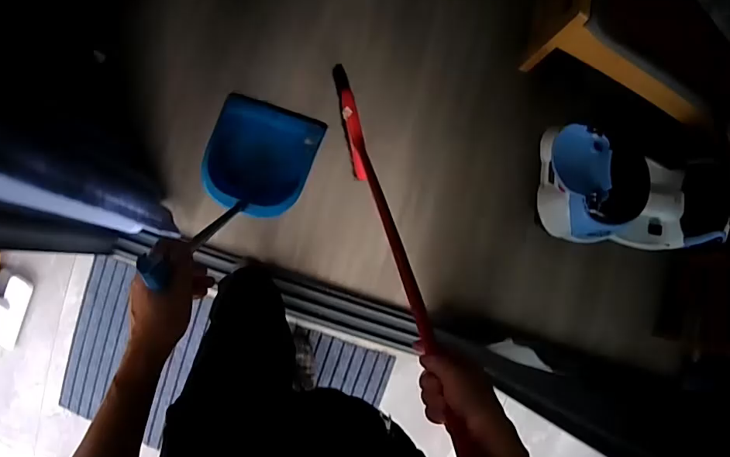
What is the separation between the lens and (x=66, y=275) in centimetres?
131.5

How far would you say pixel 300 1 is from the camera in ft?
4.87

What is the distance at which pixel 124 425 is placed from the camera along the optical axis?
389 mm

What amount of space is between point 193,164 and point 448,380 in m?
1.14

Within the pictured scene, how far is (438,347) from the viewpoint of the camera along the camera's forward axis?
526mm

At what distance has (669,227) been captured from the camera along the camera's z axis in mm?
1438

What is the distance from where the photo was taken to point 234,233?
1.33 metres

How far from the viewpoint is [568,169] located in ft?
3.96

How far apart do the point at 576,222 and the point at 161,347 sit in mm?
1231

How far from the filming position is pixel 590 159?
1.21 metres

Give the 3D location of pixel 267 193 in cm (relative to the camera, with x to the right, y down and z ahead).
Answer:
(-21.8, -7.9, 105.7)

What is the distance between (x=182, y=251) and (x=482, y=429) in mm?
367

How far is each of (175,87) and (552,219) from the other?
1203 millimetres

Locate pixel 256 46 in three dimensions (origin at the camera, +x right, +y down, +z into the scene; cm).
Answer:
(-34.0, -59.3, 144.3)

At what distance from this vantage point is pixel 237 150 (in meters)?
1.04

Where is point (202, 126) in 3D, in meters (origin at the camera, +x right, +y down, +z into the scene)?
(-0.492, -0.321, 1.388)

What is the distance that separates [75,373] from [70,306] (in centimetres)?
22.3
